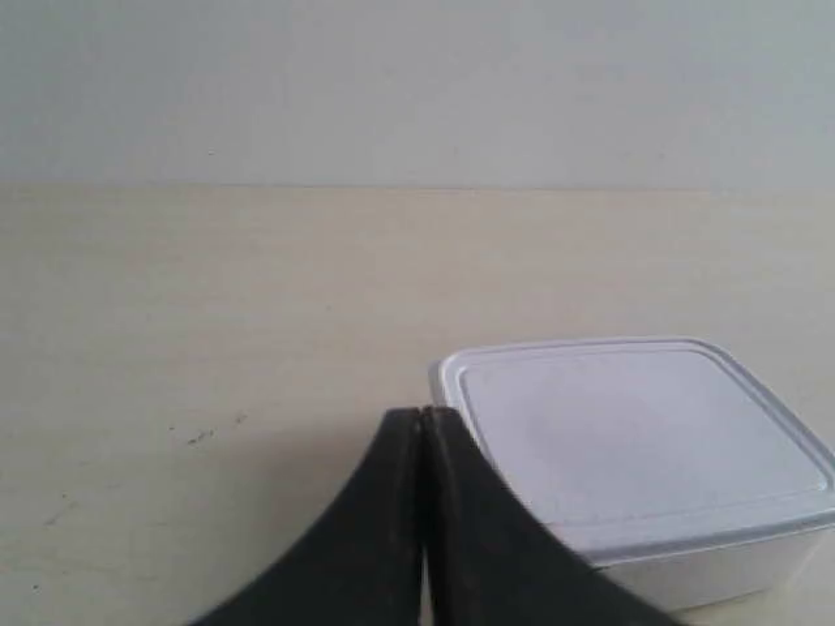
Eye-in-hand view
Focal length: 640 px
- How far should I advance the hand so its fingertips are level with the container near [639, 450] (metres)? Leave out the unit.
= 0.15
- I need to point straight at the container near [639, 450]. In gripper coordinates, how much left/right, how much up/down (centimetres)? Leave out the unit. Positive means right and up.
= [10, -11]
